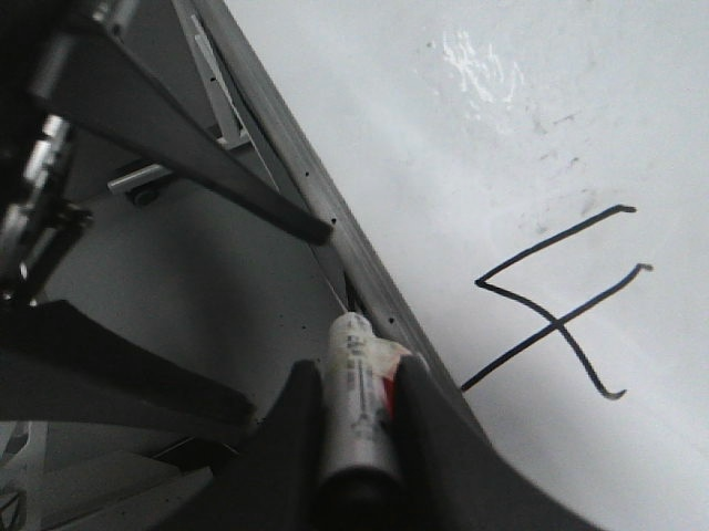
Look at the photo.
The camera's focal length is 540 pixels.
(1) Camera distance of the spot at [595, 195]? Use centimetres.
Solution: It's 20.6 centimetres away.
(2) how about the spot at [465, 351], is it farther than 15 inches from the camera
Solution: Nope
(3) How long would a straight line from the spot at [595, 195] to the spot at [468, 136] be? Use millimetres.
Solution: Approximately 60 millimetres.
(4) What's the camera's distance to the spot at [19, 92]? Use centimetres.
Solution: The spot at [19, 92] sits about 11.4 centimetres away.
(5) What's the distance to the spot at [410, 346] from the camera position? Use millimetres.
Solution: Roughly 254 millimetres.
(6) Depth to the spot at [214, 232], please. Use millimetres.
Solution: Its depth is about 1260 millimetres.
